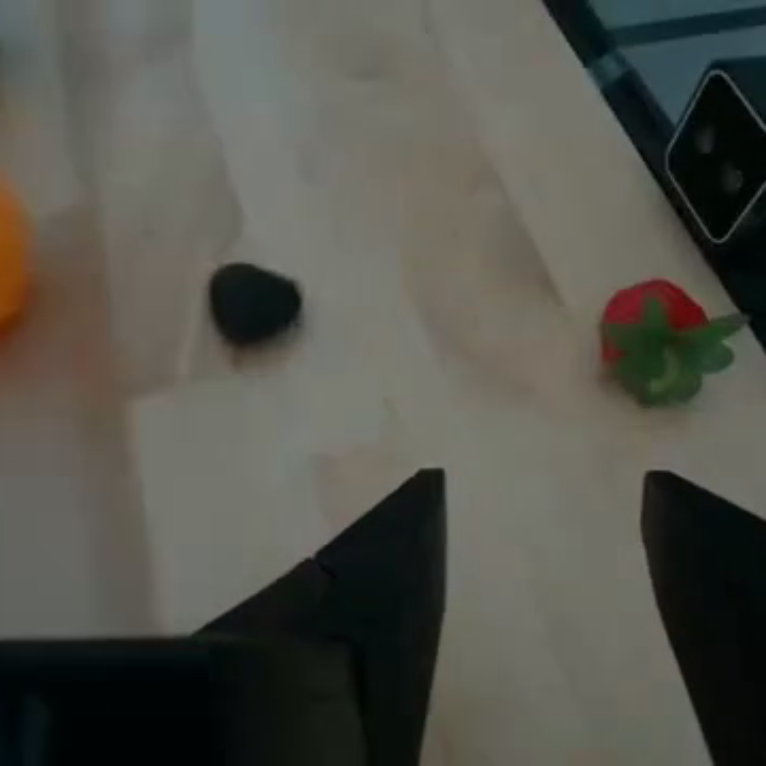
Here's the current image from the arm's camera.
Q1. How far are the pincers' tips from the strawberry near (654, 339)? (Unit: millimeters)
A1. Roughly 100 millimeters.

